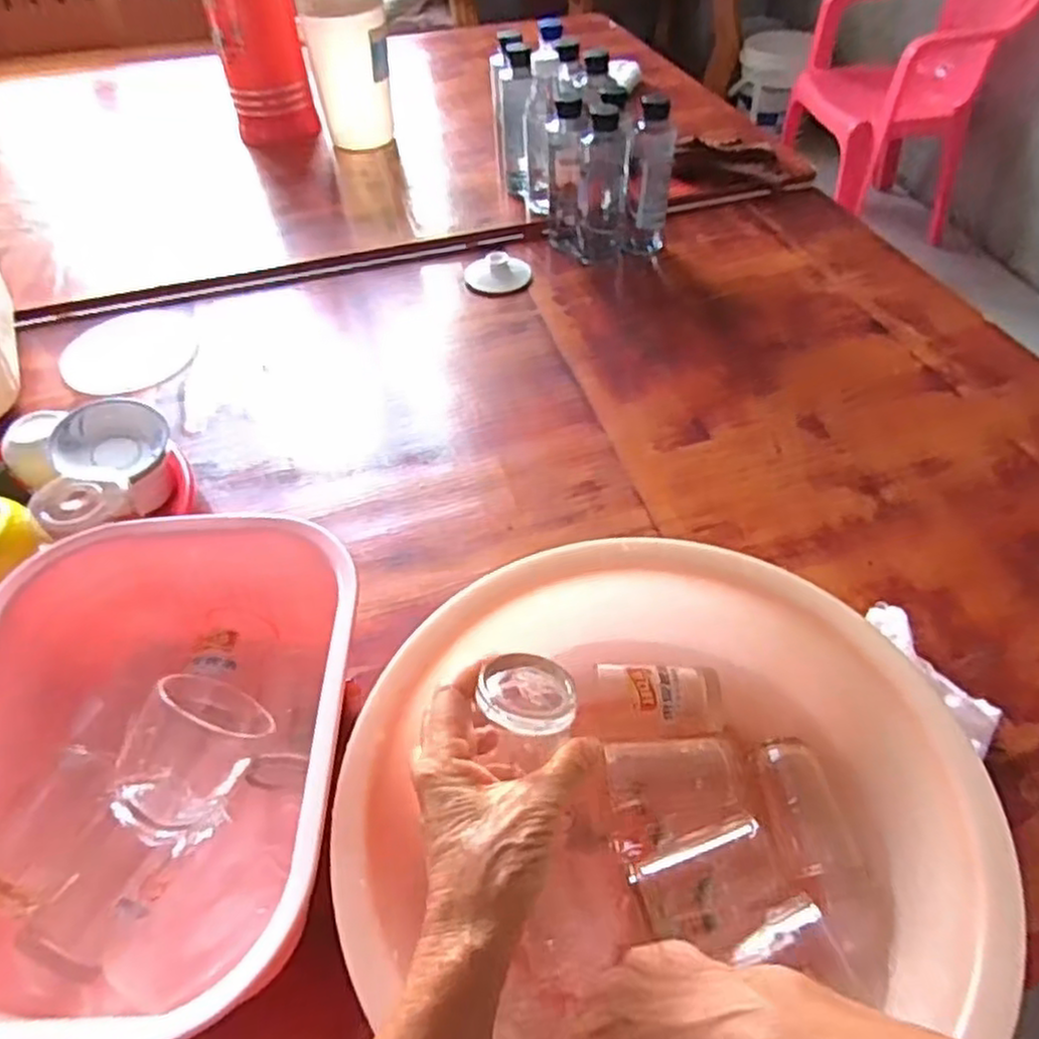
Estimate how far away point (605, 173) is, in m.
0.848
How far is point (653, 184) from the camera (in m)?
0.861
